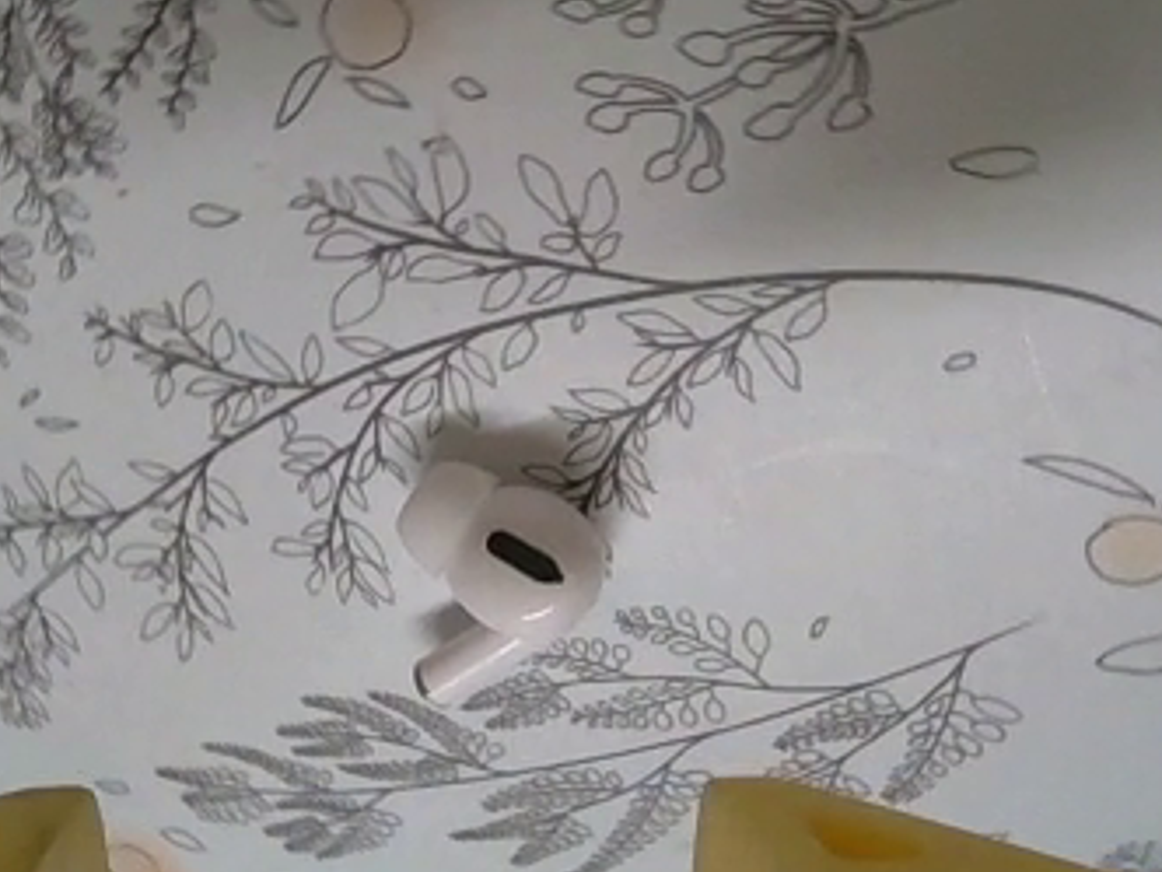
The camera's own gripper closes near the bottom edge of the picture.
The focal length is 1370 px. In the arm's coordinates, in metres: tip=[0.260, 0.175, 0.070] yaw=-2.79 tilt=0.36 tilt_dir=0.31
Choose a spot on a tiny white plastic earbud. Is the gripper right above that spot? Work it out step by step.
Tiny white plastic earbud: at (519, 558)
Going straight down, the gripper lands at: (589, 438)
Gap right in the image ≈ -0.004 m
Gap up in the image ≈ -0.007 m
Image right, in the arm's axes = (cos(yaw), sin(yaw)) = (cos(-2.79), sin(-2.79)) = (-0.939, -0.344)
Image up, in the arm's axes = (-sin(yaw), cos(yaw)) = (0.344, -0.939)
Move = gap right · image right + gap up · image up = -0.004 · (-0.939, -0.344) + (-0.007) · (0.344, -0.939) = (0.001, 0.008) m
Goal = tip + move = (0.260, 0.175) + (0.001, 0.008) = (0.261, 0.183) m
Distance to move = √(0.001² + 0.008²) = 0.008 m
Lined up (within 0.02 m)? 0.008 < 0.02, so yes
